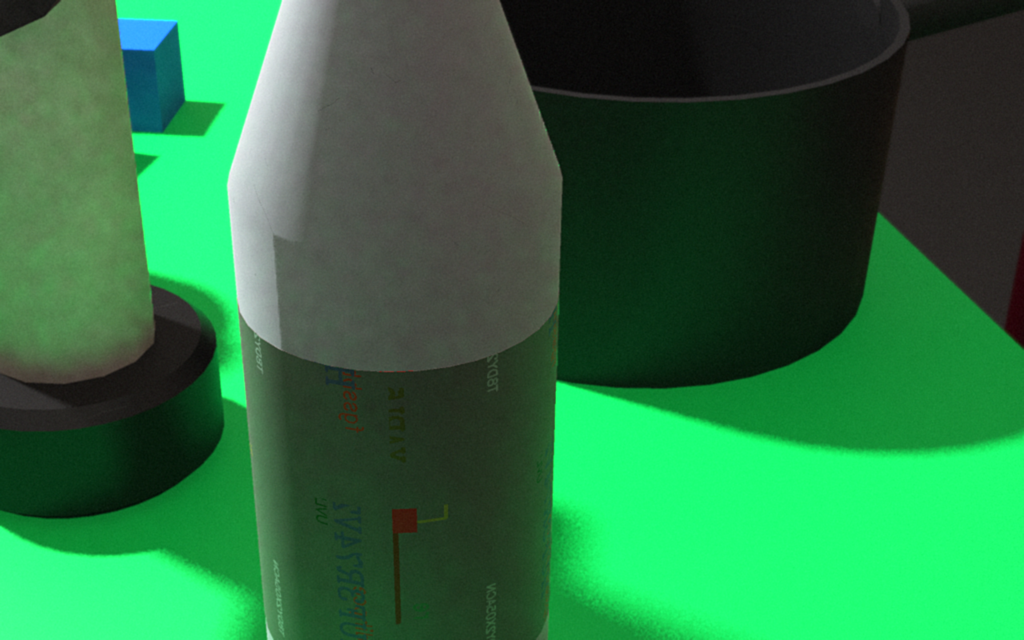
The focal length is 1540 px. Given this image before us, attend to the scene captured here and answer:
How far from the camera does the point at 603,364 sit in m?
0.470

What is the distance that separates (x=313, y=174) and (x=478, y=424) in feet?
0.178

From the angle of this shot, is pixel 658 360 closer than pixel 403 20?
No

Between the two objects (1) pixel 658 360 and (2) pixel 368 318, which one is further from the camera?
(1) pixel 658 360

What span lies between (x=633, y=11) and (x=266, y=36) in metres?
0.229

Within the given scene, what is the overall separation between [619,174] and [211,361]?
0.411 ft

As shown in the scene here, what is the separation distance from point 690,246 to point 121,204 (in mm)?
161

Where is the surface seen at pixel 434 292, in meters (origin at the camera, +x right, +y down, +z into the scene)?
(-0.013, -0.005, 0.257)

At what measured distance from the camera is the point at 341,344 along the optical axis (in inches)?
10.33

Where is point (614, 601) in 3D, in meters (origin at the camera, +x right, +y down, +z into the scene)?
(0.026, 0.071, 0.388)

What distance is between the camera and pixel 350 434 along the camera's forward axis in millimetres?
271

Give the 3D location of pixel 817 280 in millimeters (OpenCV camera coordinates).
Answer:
(94, -12, 476)

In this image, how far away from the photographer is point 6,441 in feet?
1.304

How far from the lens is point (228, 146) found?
62.9 cm

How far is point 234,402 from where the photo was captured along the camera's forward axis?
1.523ft

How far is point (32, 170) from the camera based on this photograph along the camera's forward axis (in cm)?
37.6

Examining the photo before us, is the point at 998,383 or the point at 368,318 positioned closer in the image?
the point at 368,318

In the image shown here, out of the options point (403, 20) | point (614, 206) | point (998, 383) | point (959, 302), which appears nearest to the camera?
point (403, 20)

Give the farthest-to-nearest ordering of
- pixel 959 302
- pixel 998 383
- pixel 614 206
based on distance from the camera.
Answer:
pixel 959 302 → pixel 998 383 → pixel 614 206

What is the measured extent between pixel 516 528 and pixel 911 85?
2.497m

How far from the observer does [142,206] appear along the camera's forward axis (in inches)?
22.82

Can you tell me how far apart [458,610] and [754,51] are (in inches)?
13.18

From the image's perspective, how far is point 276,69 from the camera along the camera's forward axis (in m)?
0.257
